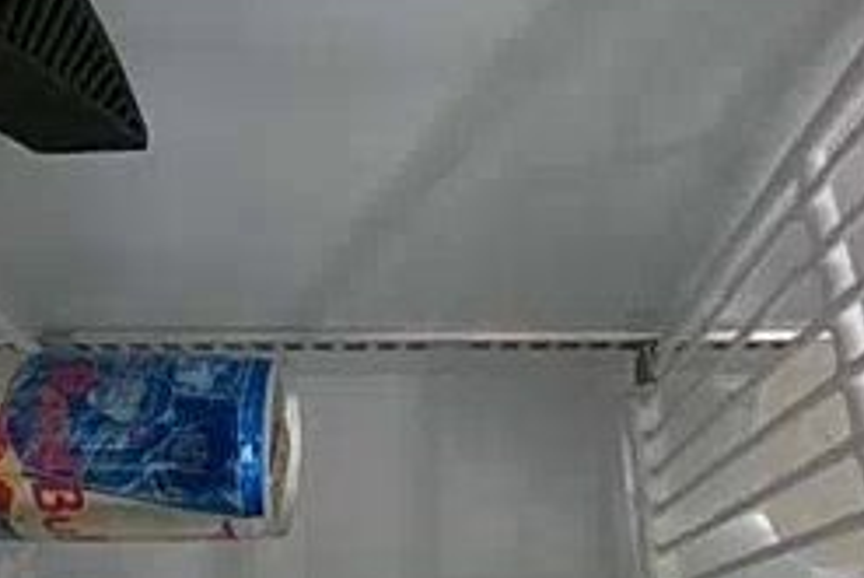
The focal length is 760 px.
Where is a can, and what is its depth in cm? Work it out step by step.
Pixel: (57, 446)
Edges: (48, 355), (48, 537)
Size in pixels = 537 - 355 = 182 px
Physical size ≈ 4.8 cm
Distance from the camera = focal length * physical size / size in pixels = 760 * 4.8 / 182 = 20.0 cm
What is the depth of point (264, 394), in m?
0.20
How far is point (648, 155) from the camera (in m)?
0.23
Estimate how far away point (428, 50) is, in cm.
19.2
